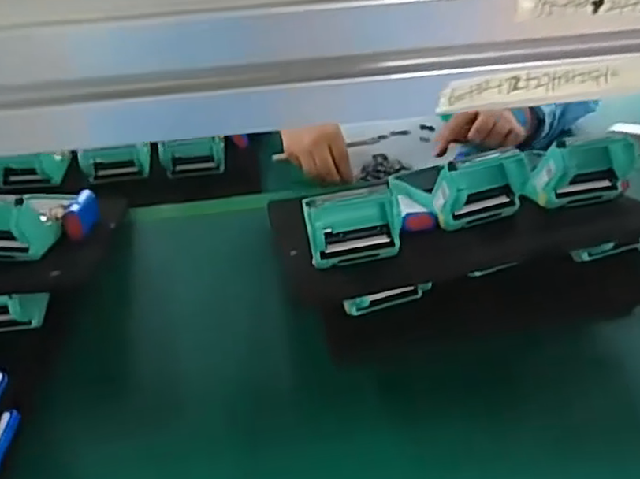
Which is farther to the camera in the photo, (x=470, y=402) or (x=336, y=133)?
(x=336, y=133)

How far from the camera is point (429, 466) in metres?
0.618

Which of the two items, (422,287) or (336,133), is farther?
(336,133)

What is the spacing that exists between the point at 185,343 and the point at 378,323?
0.677 ft

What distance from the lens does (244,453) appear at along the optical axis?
0.613m

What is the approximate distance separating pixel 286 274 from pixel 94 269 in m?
0.210

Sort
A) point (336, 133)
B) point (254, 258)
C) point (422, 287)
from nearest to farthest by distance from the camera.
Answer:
point (422, 287), point (254, 258), point (336, 133)

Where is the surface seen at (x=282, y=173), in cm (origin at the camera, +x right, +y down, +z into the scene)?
(-5.3, -9.3, 84.7)

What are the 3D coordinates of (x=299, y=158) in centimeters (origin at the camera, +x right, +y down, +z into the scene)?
(-2.6, -10.5, 78.4)

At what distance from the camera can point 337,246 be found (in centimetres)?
52.5

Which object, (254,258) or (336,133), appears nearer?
(254,258)

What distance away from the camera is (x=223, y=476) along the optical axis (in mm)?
600

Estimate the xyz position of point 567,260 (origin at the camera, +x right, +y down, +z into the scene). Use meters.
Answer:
(0.259, 0.022, 0.627)

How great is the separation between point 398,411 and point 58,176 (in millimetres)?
553

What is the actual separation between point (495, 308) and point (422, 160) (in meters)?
0.274

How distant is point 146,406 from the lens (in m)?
0.589

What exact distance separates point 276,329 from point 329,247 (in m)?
0.161

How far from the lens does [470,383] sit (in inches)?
24.76

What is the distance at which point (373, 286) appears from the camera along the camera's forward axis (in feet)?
2.130

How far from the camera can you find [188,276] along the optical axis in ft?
2.069

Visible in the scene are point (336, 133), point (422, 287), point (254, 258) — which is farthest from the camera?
point (336, 133)

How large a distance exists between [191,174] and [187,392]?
1.083 feet

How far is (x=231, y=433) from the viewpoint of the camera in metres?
0.614
